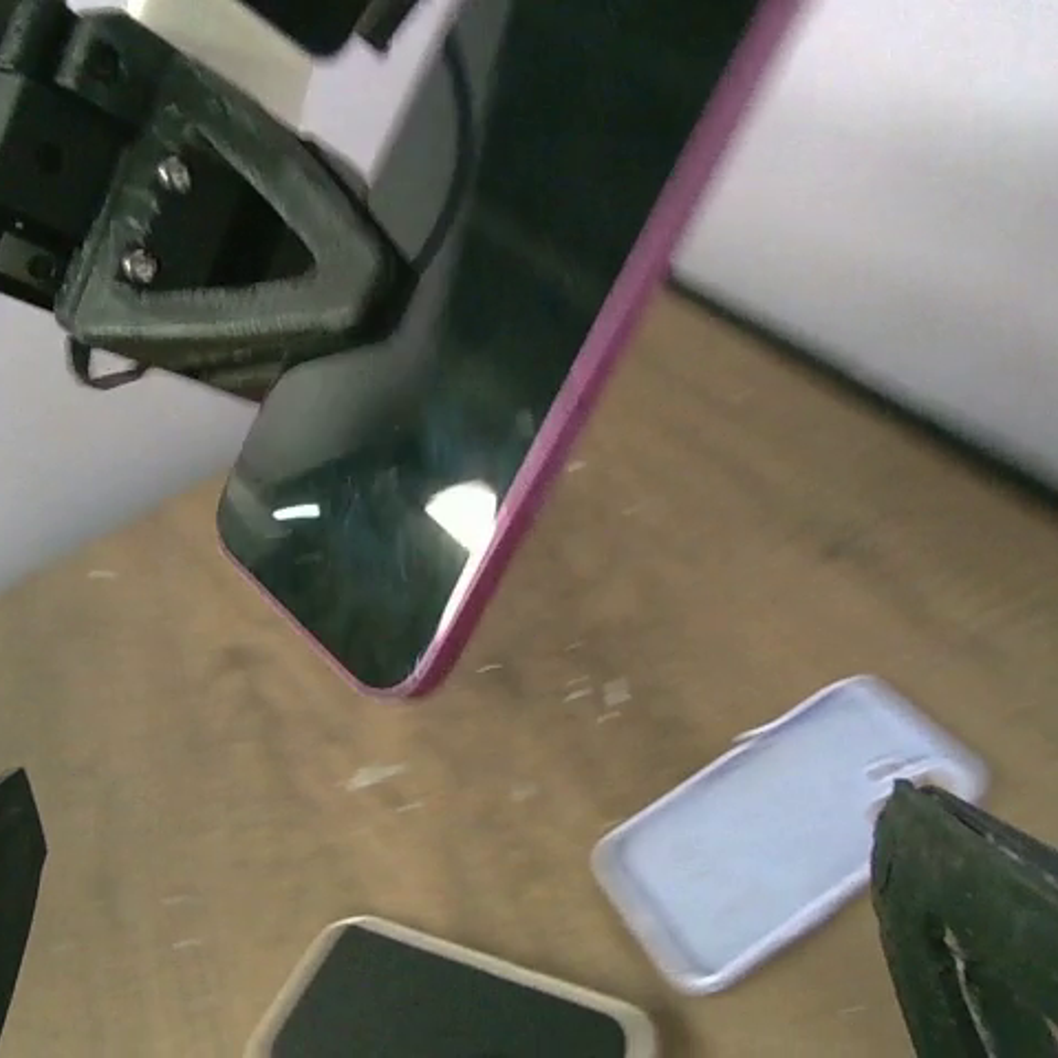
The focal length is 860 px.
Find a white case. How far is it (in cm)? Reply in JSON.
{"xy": [743, 858], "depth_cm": 36.6}
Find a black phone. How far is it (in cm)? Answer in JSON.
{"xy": [382, 990], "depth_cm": 35.9}
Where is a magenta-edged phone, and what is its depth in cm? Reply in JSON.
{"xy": [563, 137], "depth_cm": 13.9}
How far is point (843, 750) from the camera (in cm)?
38.7
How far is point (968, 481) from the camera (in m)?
0.475
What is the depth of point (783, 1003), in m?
0.327
